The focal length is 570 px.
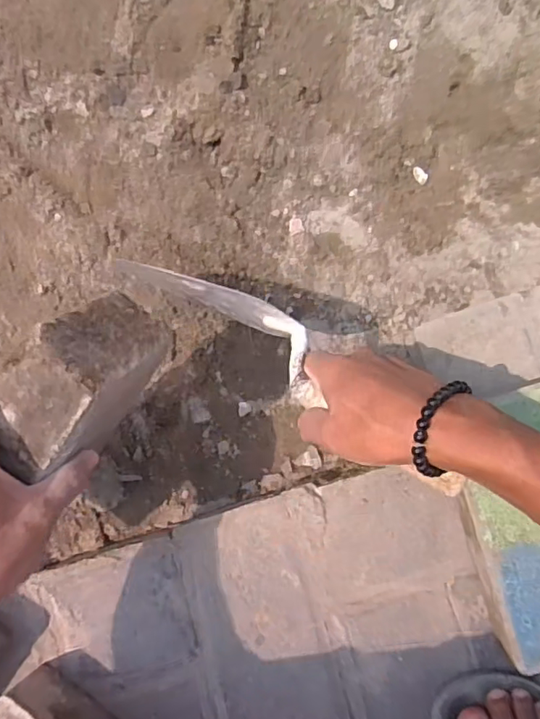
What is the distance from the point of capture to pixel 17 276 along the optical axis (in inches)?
22.76

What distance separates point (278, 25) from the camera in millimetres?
599

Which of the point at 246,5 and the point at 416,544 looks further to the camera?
the point at 246,5

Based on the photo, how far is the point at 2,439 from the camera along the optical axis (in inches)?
13.52

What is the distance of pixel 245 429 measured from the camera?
1.777 feet

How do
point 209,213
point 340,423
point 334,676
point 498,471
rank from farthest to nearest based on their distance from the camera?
1. point 209,213
2. point 334,676
3. point 340,423
4. point 498,471

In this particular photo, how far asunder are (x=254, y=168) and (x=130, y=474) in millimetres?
319

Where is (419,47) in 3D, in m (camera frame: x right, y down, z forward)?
(0.158, -0.318, 0.588)

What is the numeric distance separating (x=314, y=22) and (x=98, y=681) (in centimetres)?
64.5

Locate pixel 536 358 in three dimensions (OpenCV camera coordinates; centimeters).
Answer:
(23.9, 0.1, 47.8)

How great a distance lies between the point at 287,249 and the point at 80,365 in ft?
0.947

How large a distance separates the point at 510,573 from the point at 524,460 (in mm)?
157

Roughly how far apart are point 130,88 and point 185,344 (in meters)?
0.262

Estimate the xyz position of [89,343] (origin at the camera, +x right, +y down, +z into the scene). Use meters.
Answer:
(-0.102, -0.007, 0.348)

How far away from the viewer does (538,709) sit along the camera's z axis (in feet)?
1.393

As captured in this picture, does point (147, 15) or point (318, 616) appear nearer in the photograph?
point (318, 616)

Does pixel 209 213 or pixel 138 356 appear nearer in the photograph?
pixel 138 356

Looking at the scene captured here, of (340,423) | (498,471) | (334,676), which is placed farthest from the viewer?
(334,676)

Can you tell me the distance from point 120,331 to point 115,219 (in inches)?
9.33

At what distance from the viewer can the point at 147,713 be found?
1.501 feet

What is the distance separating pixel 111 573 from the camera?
1.546 ft

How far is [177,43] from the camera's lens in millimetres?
596

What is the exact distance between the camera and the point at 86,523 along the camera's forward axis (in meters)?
0.534
